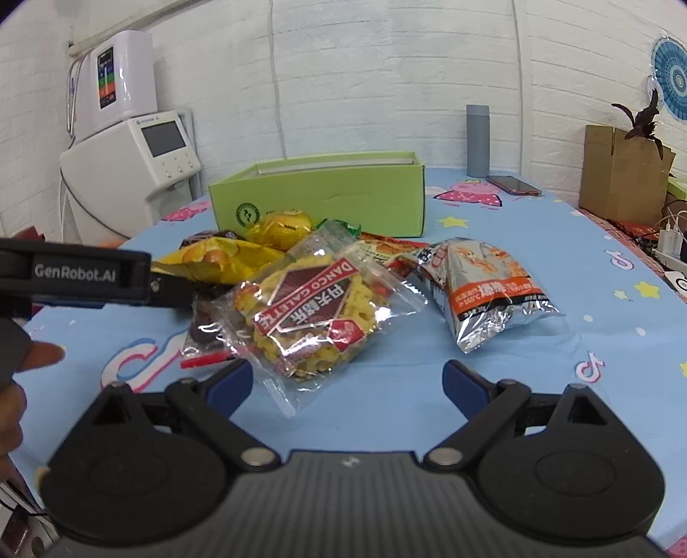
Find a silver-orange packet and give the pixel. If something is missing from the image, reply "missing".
(489, 288)
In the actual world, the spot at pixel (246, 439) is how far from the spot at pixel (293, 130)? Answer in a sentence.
Measured in 3D, the distance from the spot at pixel (246, 439) to the spot at pixel (293, 130) is 897 mm.
